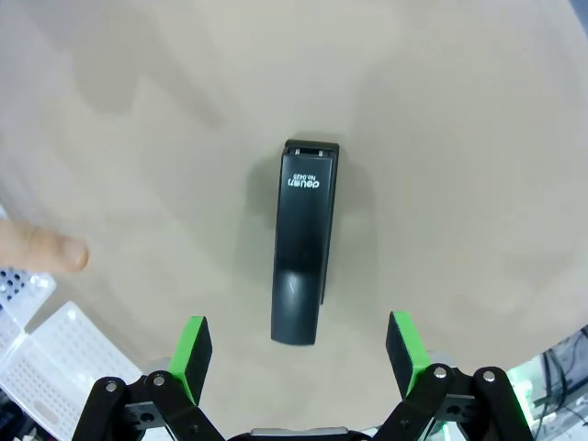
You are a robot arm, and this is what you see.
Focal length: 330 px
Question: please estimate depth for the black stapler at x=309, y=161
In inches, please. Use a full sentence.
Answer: The range from the camera to the black stapler at x=309, y=161 is 6.6 inches.

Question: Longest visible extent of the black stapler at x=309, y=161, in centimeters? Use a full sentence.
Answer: Based on the photo, the length of the black stapler at x=309, y=161 is estimated at 11.8 centimeters.

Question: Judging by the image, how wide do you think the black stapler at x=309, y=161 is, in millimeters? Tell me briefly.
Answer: The black stapler at x=309, y=161 measures 29 millimeters across.

